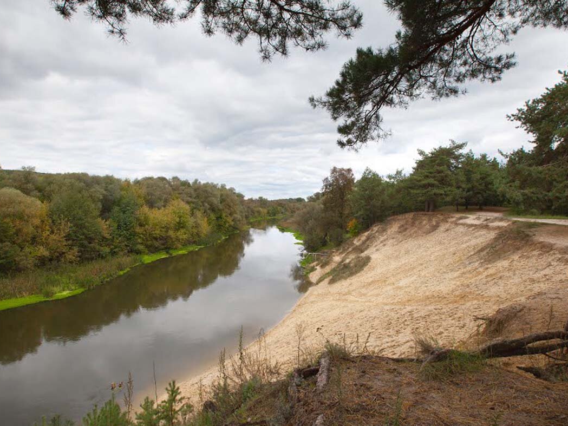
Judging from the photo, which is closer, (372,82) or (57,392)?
(372,82)

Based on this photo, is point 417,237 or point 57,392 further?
point 417,237

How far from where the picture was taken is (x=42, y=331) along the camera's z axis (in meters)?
16.5

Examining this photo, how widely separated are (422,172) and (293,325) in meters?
20.4

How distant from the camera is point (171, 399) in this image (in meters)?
4.13

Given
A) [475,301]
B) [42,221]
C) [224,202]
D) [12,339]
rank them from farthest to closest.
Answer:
[224,202]
[42,221]
[12,339]
[475,301]

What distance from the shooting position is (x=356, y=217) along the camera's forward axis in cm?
3312

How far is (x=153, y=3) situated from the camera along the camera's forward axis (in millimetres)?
4108

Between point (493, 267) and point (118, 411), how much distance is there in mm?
13101

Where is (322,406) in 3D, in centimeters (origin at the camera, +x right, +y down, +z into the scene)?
(39, 190, 287)

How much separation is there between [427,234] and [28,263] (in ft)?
105

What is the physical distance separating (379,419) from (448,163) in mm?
30247

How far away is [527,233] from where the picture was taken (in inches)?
518

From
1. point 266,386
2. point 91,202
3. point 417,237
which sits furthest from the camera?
point 91,202

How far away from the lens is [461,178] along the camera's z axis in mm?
27206

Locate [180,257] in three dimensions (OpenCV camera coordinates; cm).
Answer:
(-1367, 594, 3907)

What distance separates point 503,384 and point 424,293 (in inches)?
373

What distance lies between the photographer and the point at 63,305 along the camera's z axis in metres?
20.5

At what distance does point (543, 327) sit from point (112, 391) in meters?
12.9

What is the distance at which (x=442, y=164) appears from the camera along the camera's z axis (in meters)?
27.8

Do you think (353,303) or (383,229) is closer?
(353,303)

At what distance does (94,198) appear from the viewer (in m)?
36.9

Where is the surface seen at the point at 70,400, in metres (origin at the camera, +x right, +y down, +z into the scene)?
(-7.53, 6.63, 10.56)
